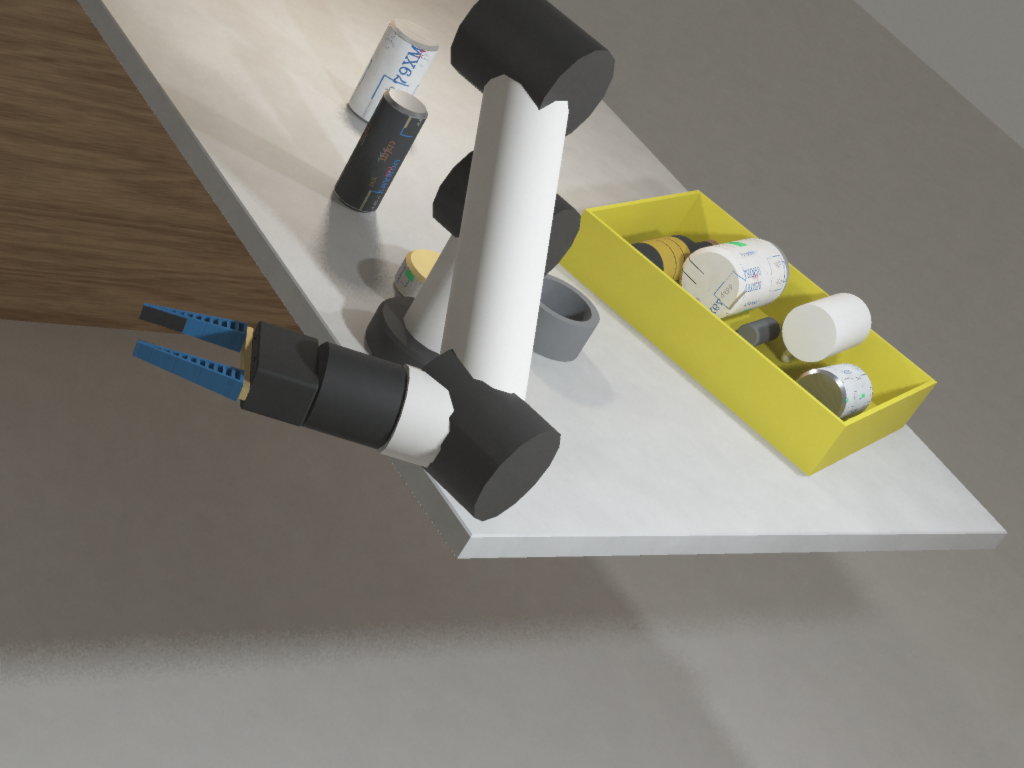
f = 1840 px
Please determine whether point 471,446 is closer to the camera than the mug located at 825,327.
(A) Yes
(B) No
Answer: (A) Yes
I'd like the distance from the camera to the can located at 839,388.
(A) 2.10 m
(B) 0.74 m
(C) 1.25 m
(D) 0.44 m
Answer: (A) 2.10 m
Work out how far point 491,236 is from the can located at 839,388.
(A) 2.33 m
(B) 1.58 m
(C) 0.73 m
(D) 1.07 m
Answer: (C) 0.73 m
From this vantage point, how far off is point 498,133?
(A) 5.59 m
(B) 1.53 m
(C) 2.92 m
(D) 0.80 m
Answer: (B) 1.53 m
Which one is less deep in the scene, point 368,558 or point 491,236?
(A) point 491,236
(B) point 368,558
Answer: (A) point 491,236
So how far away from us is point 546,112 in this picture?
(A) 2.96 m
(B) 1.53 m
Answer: (B) 1.53 m
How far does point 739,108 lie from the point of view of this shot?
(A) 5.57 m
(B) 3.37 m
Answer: (A) 5.57 m
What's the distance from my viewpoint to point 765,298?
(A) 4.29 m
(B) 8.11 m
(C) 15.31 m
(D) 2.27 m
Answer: (D) 2.27 m
